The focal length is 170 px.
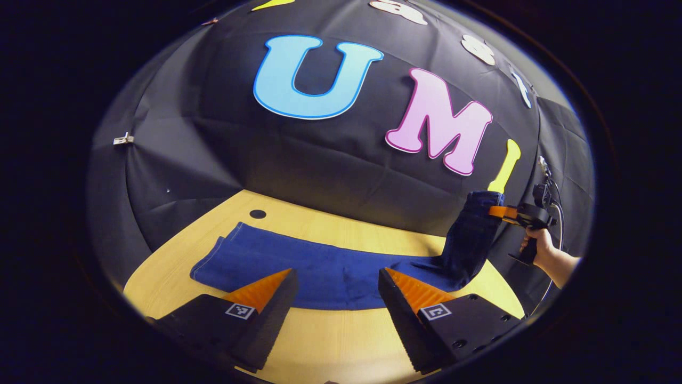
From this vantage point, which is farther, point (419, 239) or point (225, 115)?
point (419, 239)

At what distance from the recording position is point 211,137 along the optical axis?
418 mm

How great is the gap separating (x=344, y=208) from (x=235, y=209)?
0.37 meters

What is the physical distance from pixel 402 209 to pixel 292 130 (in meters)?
0.46

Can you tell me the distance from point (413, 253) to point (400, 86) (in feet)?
1.96

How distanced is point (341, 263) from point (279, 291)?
0.33 m

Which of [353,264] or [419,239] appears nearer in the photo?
[353,264]

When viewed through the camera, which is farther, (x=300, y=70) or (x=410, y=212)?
(x=410, y=212)

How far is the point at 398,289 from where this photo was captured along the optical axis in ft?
0.34

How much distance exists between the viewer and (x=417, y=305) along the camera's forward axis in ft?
0.26

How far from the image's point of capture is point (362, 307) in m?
0.28

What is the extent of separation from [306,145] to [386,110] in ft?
0.81

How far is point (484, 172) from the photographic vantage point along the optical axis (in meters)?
0.46

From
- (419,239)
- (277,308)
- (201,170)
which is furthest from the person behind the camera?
(419,239)

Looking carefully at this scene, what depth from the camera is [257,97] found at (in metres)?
0.34

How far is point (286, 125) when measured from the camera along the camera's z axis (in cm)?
40.9

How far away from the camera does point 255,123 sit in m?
0.41

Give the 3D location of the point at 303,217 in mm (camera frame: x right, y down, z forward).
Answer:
(-122, 83, 560)

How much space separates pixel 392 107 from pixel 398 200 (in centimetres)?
33.9

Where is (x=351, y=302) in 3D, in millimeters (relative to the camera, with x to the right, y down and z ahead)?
(25, 251, 289)

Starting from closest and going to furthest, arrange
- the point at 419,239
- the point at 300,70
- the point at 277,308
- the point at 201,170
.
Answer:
the point at 277,308 → the point at 300,70 → the point at 201,170 → the point at 419,239

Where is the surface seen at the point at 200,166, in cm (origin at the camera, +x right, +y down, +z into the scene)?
(-49.7, -11.9, 44.9)

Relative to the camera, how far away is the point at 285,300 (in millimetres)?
102
